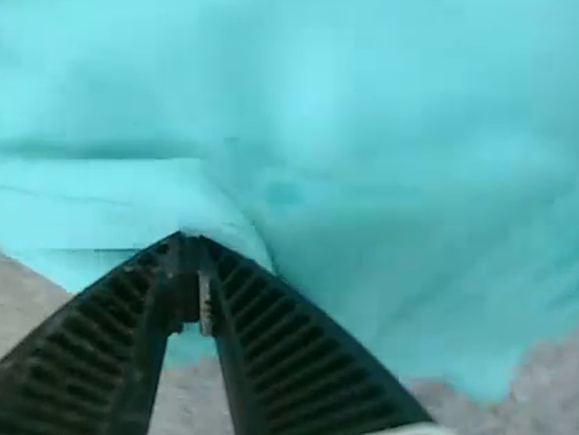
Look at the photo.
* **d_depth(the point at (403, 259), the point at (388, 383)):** 7.2 centimetres
